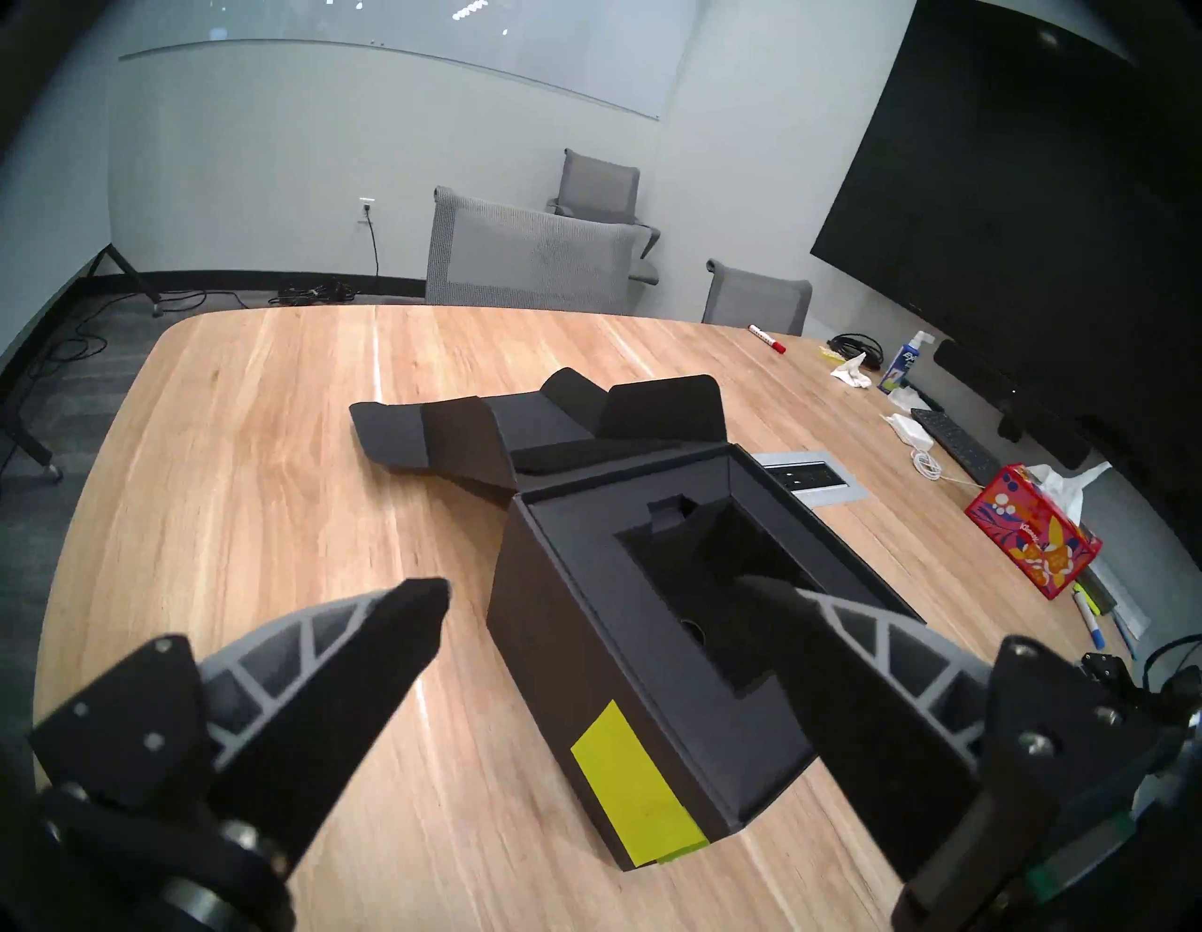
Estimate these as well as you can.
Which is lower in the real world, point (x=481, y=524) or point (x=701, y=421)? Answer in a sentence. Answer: Point (x=481, y=524) is lower.
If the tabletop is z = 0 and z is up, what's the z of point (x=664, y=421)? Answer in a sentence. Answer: Its height is 12.3cm.
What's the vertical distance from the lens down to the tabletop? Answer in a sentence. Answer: It's 35.5cm up.
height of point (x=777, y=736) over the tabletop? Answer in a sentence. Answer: Its height is 14.7cm.
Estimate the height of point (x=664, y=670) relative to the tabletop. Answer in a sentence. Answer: Its height is 14.7cm.
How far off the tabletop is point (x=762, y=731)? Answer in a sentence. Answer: Its height is 14.7cm.
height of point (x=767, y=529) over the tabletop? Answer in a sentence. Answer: Its height is 14.7cm.
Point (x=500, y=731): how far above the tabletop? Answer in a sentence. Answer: Its height is 0.0cm.
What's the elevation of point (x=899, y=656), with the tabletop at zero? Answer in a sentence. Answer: It's 30.3cm up.
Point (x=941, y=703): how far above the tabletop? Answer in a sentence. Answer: Its height is 30.7cm.
